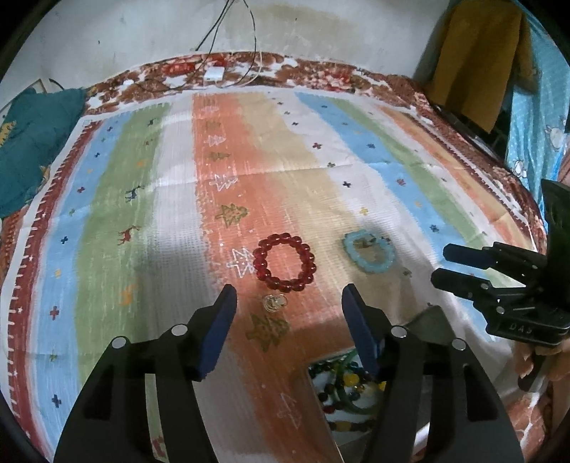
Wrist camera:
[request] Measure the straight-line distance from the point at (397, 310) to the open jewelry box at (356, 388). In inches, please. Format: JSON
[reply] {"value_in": 4.2}
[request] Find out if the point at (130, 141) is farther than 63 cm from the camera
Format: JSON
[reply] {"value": false}
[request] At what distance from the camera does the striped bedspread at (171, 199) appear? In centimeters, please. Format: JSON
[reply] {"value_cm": 27.1}
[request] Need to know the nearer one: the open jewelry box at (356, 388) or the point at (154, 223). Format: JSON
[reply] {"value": "open jewelry box at (356, 388)"}
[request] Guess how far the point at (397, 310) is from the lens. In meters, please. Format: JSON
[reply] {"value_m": 0.227}
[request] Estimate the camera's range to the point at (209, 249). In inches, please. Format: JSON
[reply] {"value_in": 9.3}
